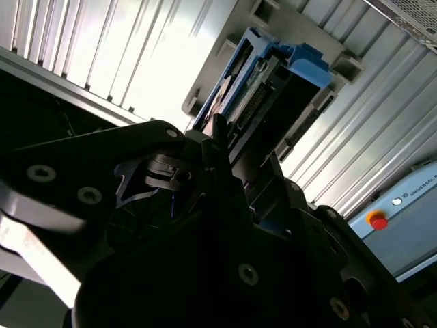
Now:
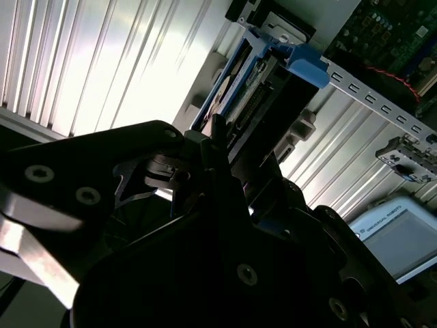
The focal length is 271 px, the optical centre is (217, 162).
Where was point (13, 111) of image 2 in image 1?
[24, 57]
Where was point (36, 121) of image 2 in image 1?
[49, 69]
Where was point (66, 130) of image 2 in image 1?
[82, 82]
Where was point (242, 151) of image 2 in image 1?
moved
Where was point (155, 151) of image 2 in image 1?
on the gripper
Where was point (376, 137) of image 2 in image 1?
[426, 85]
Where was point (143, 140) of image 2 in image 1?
on the gripper
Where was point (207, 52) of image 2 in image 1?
out of view
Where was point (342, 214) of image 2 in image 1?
[381, 179]
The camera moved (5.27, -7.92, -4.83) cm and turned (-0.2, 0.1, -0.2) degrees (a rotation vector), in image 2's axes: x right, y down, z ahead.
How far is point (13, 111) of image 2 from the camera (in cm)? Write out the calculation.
Same point in image 1: (24, 57)
Lens distortion: small
With the camera's turn undone = (24, 57) rotated by (0.2, -0.1, 0.2) degrees = (23, 55)
Parallax in y = 55 - 111 = -56 px
Pixels from centre = 55 - 162 = -107 px
Depth = (focal length * move down - pixels from centre * move ahead) / parallax = (271 * (-7.92) - (-107) * (-4.83)) / (-56) = (-2146.32 - 516.81) / (-56) = -2663.13 / (-56) = 47.6 cm
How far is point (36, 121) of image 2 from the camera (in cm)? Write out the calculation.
Same point in image 1: (49, 69)
Lens distortion: small
With the camera's turn undone = (49, 69) rotated by (0.2, -0.1, 0.2) degrees = (48, 67)
Parallax in y = 67 - 121 = -54 px
Pixels from centre = 67 - 162 = -95 px
Depth = (focal length * move down - pixels from centre * move ahead) / parallax = (271 * (-7.92) - (-95) * (-4.83)) / (-54) = (-2146.32 - 458.85) / (-54) = -2605.17 / (-54) = 48.2 cm
